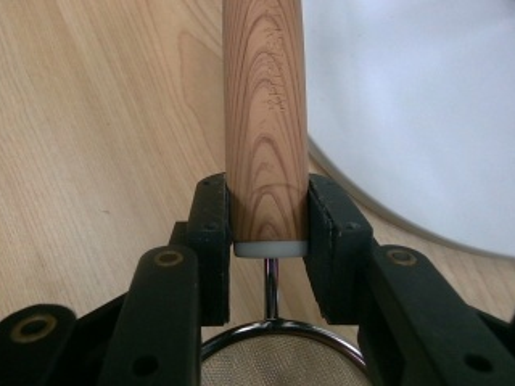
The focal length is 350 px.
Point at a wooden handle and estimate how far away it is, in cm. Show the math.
Pixel: (266, 121)
Edges: (226, 122), (305, 120)
Size in the image = sqrt((305 - 226)^2 + (122 - 120)^2) = 79 px
True size: about 2.2 cm
Distance from the camera = focal length * true size / size in the image = 350 * 2.2 / 79 = 9.7 cm
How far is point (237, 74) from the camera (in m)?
0.097
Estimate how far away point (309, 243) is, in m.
0.093
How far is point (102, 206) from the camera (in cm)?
15.1
